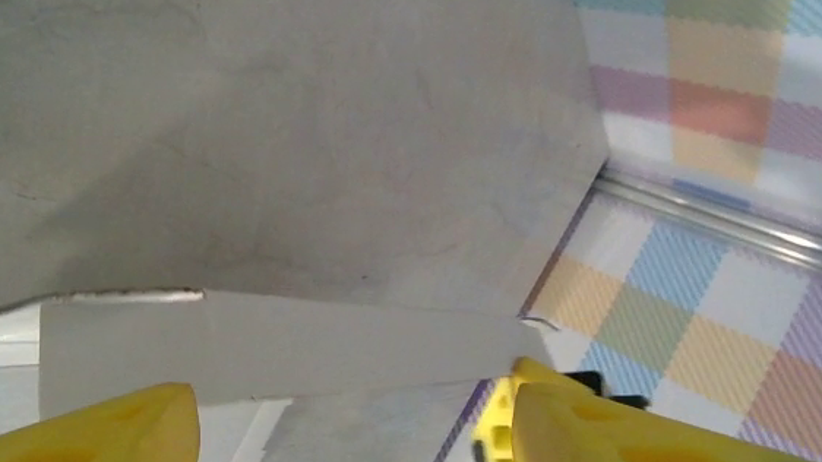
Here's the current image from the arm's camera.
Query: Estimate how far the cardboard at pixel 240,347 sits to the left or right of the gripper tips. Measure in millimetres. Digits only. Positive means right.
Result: -27
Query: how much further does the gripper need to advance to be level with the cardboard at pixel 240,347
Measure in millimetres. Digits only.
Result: 41
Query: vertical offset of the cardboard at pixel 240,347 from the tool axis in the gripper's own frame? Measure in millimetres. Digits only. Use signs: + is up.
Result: -21
